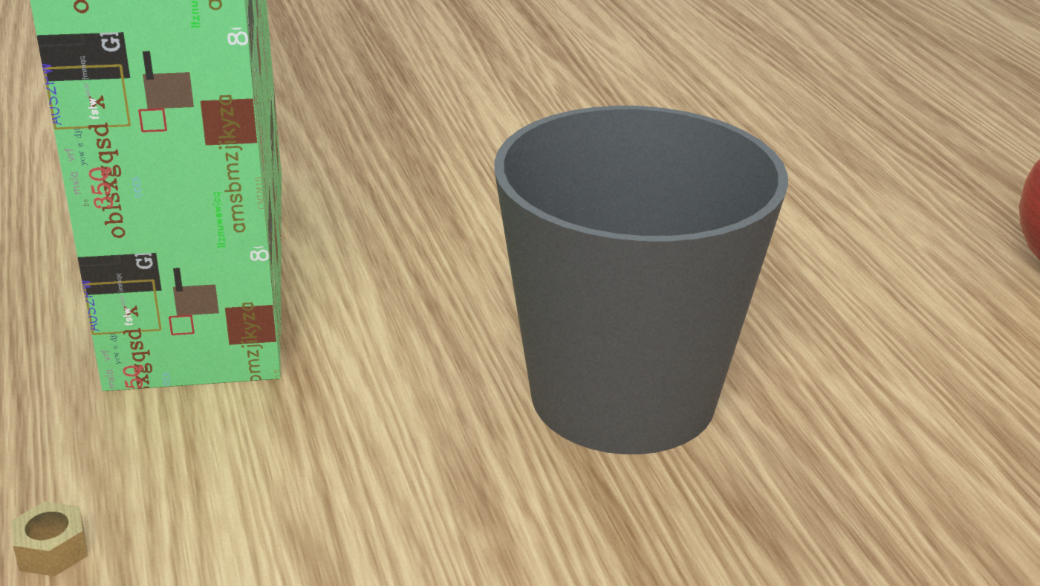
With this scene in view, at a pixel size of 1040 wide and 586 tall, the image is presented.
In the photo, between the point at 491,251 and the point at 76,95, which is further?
the point at 491,251

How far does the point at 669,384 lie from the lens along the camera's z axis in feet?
1.38

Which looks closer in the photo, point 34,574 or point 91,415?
point 34,574

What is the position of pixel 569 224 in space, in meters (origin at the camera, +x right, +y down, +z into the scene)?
(0.014, -0.020, 0.387)

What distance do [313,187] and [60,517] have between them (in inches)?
8.99

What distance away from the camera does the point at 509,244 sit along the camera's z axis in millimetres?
418

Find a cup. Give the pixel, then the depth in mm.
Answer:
(628,299), 395 mm

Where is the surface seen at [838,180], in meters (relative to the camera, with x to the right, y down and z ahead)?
(0.143, -0.051, 0.605)

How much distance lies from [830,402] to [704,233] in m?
0.11

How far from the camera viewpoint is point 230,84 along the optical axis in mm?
409

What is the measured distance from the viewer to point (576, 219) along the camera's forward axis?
1.527 feet

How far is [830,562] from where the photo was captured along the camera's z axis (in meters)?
0.40

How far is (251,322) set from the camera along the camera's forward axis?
1.495ft

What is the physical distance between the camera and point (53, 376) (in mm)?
469

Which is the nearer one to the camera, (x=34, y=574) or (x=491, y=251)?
(x=34, y=574)

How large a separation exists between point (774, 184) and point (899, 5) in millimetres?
424

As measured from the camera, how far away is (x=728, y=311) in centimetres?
41.2

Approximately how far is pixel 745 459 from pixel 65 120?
239mm
